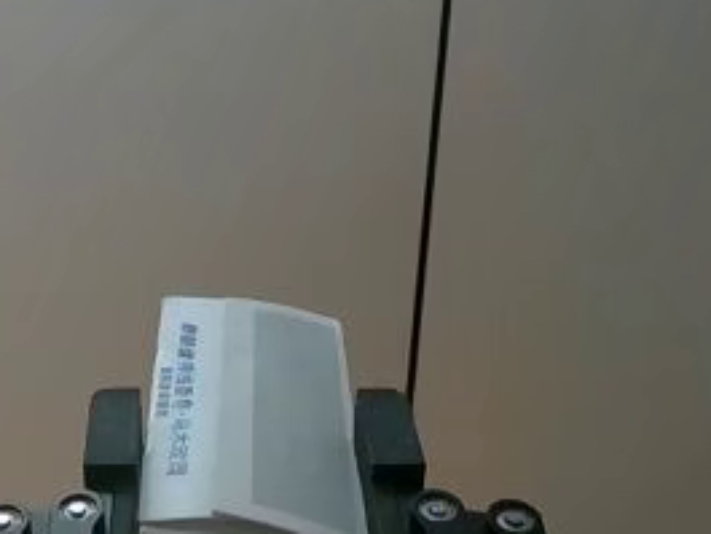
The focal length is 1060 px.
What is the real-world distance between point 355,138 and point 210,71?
0.238 ft

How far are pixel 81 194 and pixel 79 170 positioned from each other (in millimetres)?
11

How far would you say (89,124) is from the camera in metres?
0.464

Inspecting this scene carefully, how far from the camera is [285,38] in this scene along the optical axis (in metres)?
0.473

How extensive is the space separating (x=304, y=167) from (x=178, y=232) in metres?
0.065

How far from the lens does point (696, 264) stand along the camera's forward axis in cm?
51.7

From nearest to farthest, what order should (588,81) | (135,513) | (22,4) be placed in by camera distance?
(135,513), (22,4), (588,81)

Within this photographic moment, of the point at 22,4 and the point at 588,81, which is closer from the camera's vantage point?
the point at 22,4

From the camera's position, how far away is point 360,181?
48.7 centimetres

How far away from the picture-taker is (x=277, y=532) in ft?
0.503

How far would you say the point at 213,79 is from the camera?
470mm

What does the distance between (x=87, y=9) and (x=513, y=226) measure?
21.8 cm

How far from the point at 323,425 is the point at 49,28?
34.1cm

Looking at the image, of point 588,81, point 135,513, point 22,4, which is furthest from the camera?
point 588,81

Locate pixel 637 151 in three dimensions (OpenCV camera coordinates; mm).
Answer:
(126, -53, 505)

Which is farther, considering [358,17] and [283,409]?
[358,17]

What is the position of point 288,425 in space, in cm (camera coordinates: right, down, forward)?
(-1.1, 2.5, 16.7)

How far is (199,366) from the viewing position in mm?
172

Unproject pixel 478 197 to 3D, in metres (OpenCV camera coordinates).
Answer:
(0.055, -0.032, 0.497)

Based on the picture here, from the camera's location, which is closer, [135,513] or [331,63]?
[135,513]

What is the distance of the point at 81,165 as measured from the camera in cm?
46.6

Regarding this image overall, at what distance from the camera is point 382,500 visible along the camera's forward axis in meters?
0.161

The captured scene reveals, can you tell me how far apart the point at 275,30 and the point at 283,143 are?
0.167 feet
